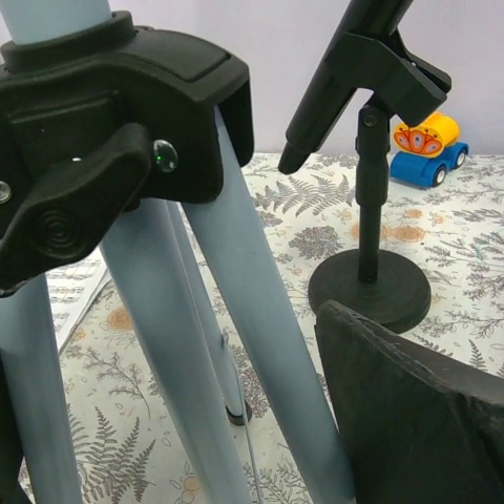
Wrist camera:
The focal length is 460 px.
If each half of the frame held a separate inventory, which half's inventory, right or left, would be missing the tripod at (90, 135)?
1) left
2) right
Answer:
2
If you covered the half of the photo that doesn't show the part of the paper at (78, 280), which half would stay visible, right or left?
1) right
2) left
Answer:
2
